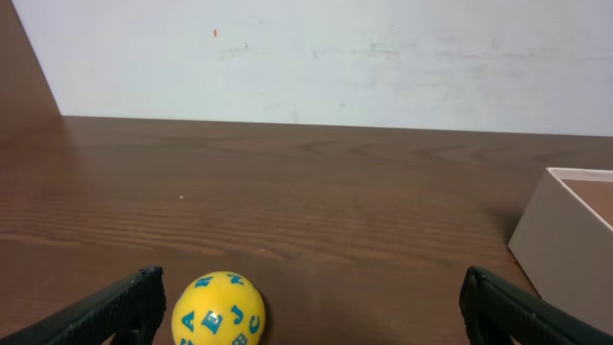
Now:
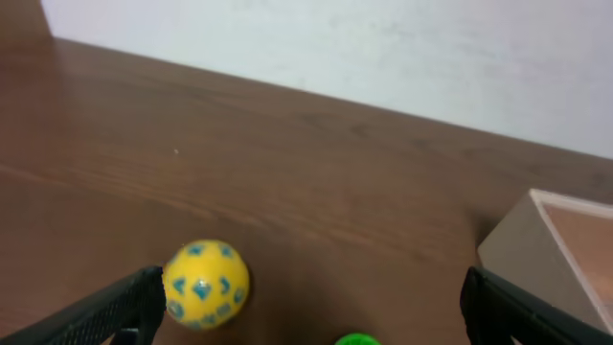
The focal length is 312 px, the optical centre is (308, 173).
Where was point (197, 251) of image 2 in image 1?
[205, 282]
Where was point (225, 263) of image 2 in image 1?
[236, 290]
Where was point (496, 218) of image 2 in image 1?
[519, 212]
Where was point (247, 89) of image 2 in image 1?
[245, 131]
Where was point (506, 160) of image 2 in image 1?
[516, 155]
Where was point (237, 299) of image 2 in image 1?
[252, 329]
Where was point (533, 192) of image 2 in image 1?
[550, 169]
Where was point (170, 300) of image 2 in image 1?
[179, 337]
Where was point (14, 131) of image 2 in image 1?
[25, 203]
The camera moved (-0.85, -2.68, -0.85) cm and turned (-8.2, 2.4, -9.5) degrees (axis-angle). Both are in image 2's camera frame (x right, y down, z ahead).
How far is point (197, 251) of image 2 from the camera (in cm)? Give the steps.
Match in image 1: (205, 282)
Lens distortion: small
Corrected for the turn = (205, 282) rotated by (8.2, -2.4, 9.5) degrees = (181, 217)
Disparity in y = 217 - 251 = -34 px
Pixels from centre = 217 - 173 = 44 px
Depth = (focal length * move down - pixels from centre * move ahead) / disparity = (312 * (-2.68) - 44 * (-0.85)) / (-34) = (-836.16 - (-37.4)) / (-34) = -798.76 / (-34) = 23.5 cm
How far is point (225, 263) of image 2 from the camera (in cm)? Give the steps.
Match in image 1: (236, 290)
Lens distortion: small
Corrected for the turn = (236, 290) rotated by (8.2, -2.4, 9.5) degrees = (211, 229)
Disparity in y = 229 - 263 = -34 px
Pixels from centre = 229 - 173 = 56 px
Depth = (focal length * move down - pixels from centre * move ahead) / disparity = (312 * (-2.68) - 56 * (-0.85)) / (-34) = (-836.16 - (-47.6)) / (-34) = -788.56 / (-34) = 23.2 cm
